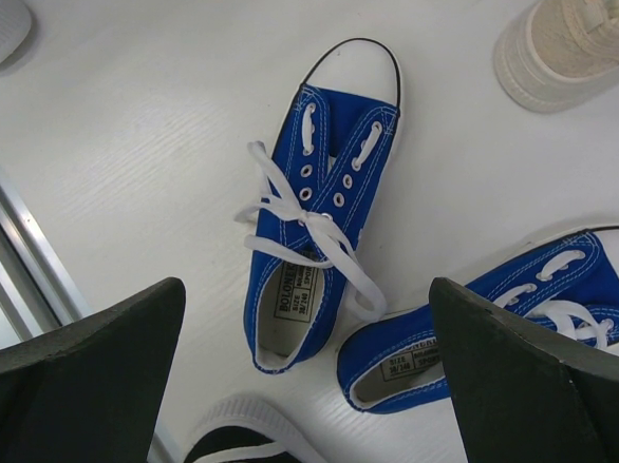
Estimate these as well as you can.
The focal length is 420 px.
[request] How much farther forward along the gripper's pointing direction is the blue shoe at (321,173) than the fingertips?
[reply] Something like 12.9 centimeters.
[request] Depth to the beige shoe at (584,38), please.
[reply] Roughly 26.2 centimeters.
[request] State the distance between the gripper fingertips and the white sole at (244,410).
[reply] The white sole at (244,410) is 18.4 centimeters away.
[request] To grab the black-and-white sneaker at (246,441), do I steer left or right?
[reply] Left, no doubt.
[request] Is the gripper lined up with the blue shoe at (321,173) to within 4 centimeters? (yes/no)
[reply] No.
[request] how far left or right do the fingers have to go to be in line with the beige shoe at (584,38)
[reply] Just about 17.7 centimeters to the right.
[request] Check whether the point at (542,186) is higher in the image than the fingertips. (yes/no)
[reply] Yes.
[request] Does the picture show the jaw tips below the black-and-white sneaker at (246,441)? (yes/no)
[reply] No.
